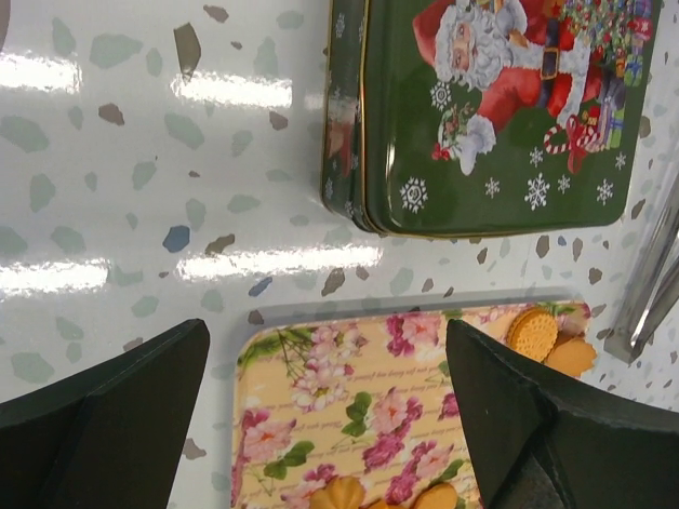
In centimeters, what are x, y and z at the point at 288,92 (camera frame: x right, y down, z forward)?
(-2.7, -8.5, 22.3)

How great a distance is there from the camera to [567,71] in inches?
8.07

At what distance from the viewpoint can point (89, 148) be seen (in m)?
0.196

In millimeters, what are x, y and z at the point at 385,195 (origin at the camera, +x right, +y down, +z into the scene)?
(20, -26, 184)

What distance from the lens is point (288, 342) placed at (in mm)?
261

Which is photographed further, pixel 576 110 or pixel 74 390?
pixel 576 110

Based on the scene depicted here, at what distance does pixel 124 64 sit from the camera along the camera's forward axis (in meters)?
0.192

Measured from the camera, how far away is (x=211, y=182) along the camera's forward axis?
0.724 feet

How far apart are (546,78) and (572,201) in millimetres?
68

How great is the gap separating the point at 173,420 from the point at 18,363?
14.6cm

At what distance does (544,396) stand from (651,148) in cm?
36.5

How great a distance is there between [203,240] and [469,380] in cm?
16.0

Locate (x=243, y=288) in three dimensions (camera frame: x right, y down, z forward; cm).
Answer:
(-5.5, 1.9, 24.3)

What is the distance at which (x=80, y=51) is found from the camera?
185mm

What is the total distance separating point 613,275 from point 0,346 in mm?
447

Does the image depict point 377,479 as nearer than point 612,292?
Yes

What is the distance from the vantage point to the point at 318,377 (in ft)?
0.904

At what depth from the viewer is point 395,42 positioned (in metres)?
0.170

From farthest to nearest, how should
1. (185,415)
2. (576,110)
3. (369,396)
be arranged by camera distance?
(369,396) > (576,110) > (185,415)

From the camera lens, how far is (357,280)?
0.271m

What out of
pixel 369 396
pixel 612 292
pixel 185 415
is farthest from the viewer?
pixel 612 292

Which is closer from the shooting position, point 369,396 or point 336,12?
point 336,12

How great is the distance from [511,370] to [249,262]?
0.173m
